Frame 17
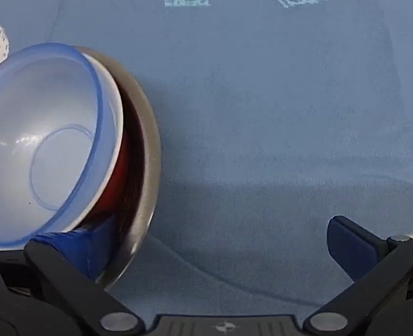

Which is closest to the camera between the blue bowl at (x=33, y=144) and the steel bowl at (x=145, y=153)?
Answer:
Checking the blue bowl at (x=33, y=144) against the steel bowl at (x=145, y=153), the one with less depth is the steel bowl.
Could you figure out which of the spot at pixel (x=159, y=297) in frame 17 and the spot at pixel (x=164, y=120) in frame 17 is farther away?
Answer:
When the spot at pixel (x=159, y=297) in frame 17 and the spot at pixel (x=164, y=120) in frame 17 are compared by camera distance, the farther is the spot at pixel (x=164, y=120) in frame 17.
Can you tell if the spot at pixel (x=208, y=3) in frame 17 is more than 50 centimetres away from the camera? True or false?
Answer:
False.
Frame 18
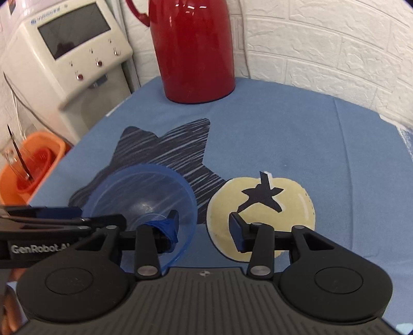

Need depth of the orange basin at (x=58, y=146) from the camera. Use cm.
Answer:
The orange basin at (x=58, y=146) lies at roughly 42.0 centimetres from the camera.
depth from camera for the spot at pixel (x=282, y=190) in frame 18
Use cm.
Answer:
Relative to the camera, the spot at pixel (x=282, y=190) in frame 18 sits at a depth of 18.5 centimetres.
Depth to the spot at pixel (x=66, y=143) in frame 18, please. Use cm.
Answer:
Measured from the camera, the spot at pixel (x=66, y=143) in frame 18 is 40.9 centimetres away.
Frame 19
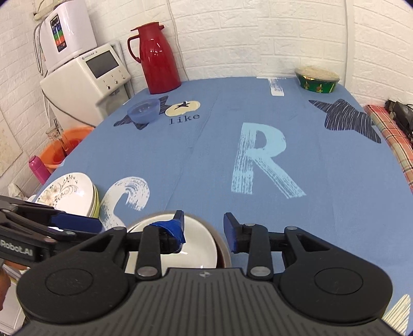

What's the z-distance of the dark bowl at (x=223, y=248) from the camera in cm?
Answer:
The picture puts the dark bowl at (x=223, y=248) at a depth of 18.1 centimetres.
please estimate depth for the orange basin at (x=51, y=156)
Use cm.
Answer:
The orange basin at (x=51, y=156) sits 73.9 centimetres from the camera.
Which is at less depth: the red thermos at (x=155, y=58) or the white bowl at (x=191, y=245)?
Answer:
From the camera's viewpoint, the closer of the red thermos at (x=155, y=58) and the white bowl at (x=191, y=245) is the white bowl.
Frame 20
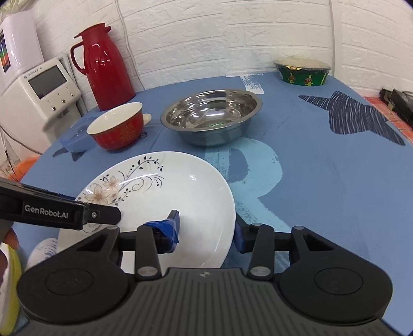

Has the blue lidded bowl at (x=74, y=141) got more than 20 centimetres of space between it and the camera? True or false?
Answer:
True.
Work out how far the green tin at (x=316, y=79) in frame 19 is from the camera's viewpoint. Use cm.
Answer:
Looking through the camera, the green tin at (x=316, y=79) in frame 19 is about 47.2 centimetres away.
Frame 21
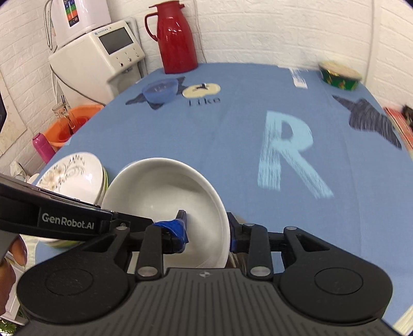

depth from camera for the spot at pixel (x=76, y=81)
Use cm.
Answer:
Relative to the camera, the spot at pixel (x=76, y=81) sits at a depth of 67.1 centimetres.
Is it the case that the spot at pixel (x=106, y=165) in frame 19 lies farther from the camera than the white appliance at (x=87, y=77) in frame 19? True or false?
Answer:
False.
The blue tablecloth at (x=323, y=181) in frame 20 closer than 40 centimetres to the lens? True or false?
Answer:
True.
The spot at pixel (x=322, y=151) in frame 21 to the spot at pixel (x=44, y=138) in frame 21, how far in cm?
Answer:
The distance from the spot at pixel (x=322, y=151) in frame 21 to the spot at pixel (x=44, y=138) in frame 21 is 86.4 centimetres.
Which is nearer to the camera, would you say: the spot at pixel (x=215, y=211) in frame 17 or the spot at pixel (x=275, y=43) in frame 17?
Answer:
Depth-wise, of the spot at pixel (x=215, y=211) in frame 17 and the spot at pixel (x=275, y=43) in frame 17, the nearer is the spot at pixel (x=215, y=211) in frame 17.
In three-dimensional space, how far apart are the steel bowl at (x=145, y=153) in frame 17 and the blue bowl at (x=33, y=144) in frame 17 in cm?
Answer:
The straight-line distance between the steel bowl at (x=145, y=153) in frame 17 and the blue bowl at (x=33, y=144) in frame 17 is 7.3 centimetres.
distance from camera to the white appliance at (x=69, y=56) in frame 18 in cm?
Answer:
The camera's distance to the white appliance at (x=69, y=56) in frame 18 comes out to 25.5 centimetres.
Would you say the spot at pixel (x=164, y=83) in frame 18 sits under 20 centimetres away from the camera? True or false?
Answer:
False.
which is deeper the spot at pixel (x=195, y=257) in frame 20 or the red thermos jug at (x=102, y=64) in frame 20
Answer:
Of the spot at pixel (x=195, y=257) in frame 20 and the red thermos jug at (x=102, y=64) in frame 20, the more remote from the camera is the red thermos jug at (x=102, y=64) in frame 20.
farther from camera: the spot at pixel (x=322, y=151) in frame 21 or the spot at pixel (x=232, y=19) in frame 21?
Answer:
Between the spot at pixel (x=322, y=151) in frame 21 and the spot at pixel (x=232, y=19) in frame 21, the one lying at greater depth is the spot at pixel (x=232, y=19) in frame 21.
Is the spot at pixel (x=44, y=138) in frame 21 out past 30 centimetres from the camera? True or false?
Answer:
True.
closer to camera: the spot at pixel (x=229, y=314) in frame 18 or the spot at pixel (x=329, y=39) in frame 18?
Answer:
The nearer to the camera, of the spot at pixel (x=229, y=314) in frame 18 and the spot at pixel (x=329, y=39) in frame 18, is the spot at pixel (x=229, y=314) in frame 18.
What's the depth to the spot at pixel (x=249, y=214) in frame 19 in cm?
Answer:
Looking through the camera, the spot at pixel (x=249, y=214) in frame 19 is about 25.3 centimetres away.
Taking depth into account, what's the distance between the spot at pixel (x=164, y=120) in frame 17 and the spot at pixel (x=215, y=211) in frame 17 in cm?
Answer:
Going straight from the spot at pixel (x=164, y=120) in frame 17 to the spot at pixel (x=215, y=211) in frame 17 covers 6.1 centimetres.
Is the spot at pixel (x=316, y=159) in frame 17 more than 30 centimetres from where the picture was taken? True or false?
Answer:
False.
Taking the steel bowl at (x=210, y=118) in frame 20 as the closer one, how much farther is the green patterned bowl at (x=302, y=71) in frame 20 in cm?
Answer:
The distance from the camera to the green patterned bowl at (x=302, y=71) in frame 20 exceeds that to the steel bowl at (x=210, y=118) in frame 20 by 7.2 centimetres.
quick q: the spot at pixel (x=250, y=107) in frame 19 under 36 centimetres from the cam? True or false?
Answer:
False.
